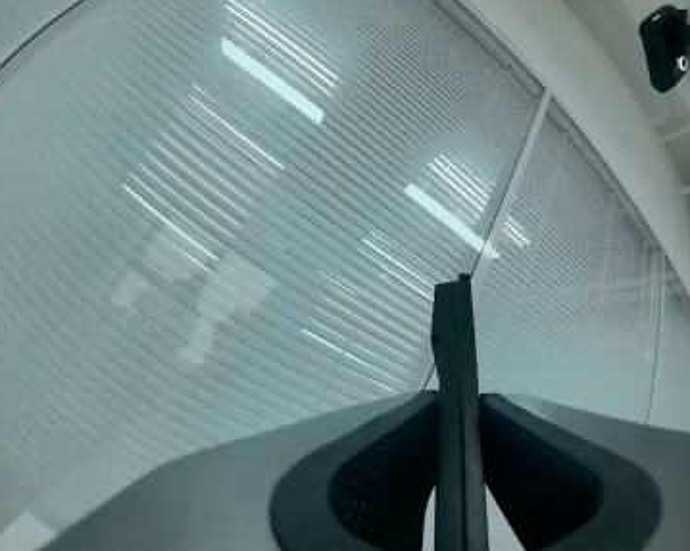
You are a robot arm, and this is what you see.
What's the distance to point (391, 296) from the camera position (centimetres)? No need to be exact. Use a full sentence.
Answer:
Relative to the camera, point (391, 296) sits at a depth of 55 cm.
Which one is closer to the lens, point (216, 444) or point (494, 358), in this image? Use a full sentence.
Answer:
Comparing point (216, 444) and point (494, 358), the smaller distance from the camera belongs to point (216, 444).
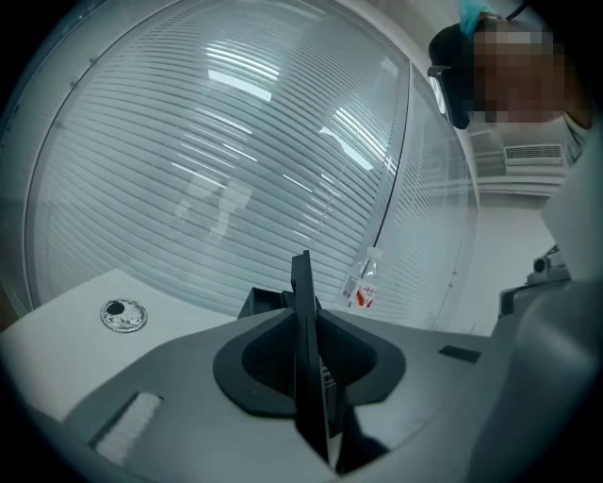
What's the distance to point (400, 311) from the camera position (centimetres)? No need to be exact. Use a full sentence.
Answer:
Relative to the camera, point (400, 311) sits at a depth of 51 cm.
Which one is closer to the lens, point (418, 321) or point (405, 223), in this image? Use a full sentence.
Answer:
Comparing point (418, 321) and point (405, 223), the smaller distance from the camera belongs to point (405, 223).
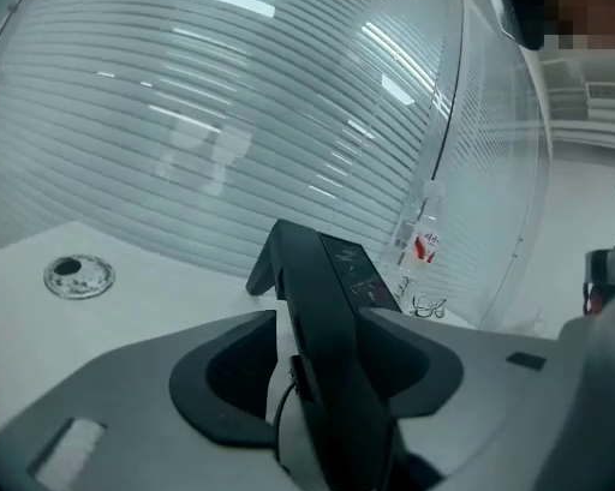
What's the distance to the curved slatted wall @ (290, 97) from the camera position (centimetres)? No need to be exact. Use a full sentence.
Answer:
Relative to the camera, the curved slatted wall @ (290, 97) sits at a depth of 21 cm.
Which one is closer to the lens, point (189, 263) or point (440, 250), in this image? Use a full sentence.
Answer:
Comparing point (189, 263) and point (440, 250), the smaller distance from the camera belongs to point (189, 263).
